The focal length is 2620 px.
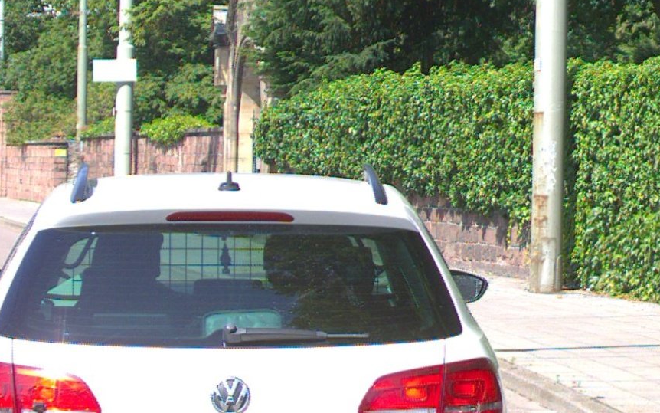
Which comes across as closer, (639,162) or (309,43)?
(639,162)

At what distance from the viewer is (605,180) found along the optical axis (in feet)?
89.0

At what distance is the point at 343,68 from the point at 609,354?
24.0 m

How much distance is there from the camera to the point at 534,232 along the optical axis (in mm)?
30483

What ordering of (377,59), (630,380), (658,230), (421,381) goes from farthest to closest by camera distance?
1. (377,59)
2. (658,230)
3. (630,380)
4. (421,381)

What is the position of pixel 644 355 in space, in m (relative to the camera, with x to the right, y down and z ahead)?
(2.13, 1.00, 17.70)

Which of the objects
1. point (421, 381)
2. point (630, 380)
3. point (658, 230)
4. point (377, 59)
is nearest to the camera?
point (421, 381)

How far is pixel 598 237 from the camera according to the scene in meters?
26.7

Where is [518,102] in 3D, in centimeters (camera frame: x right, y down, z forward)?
(208, -114, 2894)

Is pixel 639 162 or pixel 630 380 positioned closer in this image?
pixel 630 380

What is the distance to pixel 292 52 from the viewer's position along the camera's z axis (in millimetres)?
44190

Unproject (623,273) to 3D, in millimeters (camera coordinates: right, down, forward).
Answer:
(2983, 680, 26599)

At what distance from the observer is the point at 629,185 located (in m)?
25.6

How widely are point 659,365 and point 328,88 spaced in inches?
958

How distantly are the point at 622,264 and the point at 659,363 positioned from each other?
9.76 meters

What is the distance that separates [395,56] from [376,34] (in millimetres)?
966

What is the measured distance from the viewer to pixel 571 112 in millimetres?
27058

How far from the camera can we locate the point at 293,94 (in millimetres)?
43814

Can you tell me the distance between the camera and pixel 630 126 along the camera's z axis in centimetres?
2548

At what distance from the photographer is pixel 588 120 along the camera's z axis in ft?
90.0

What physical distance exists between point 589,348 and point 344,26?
24.8m

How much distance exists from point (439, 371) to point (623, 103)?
63.2 ft
